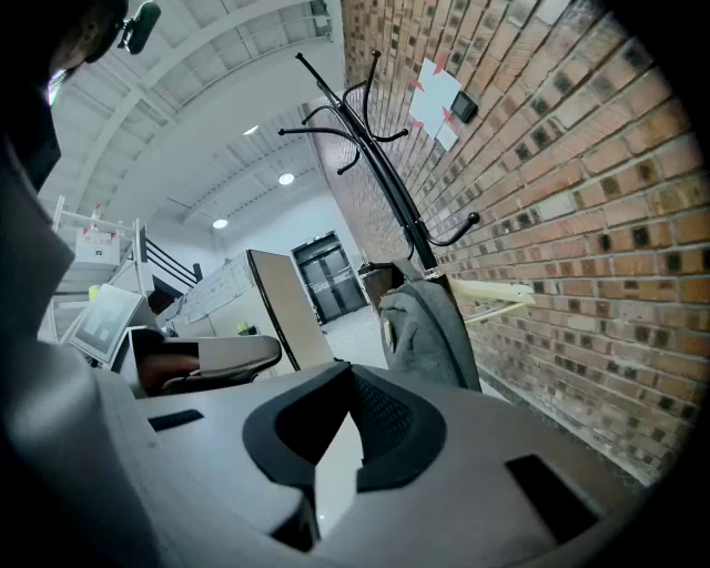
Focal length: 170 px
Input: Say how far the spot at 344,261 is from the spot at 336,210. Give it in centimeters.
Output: About 170.3 cm, straight-line.
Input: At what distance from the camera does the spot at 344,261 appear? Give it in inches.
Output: Estimated at 209.2 in.
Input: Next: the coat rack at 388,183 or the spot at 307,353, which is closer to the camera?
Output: It looks like the coat rack at 388,183 is nearer.
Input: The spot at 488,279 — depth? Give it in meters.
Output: It's roughly 0.651 m from the lens.
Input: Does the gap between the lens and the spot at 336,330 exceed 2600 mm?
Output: yes
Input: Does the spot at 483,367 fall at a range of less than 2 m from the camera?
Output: yes
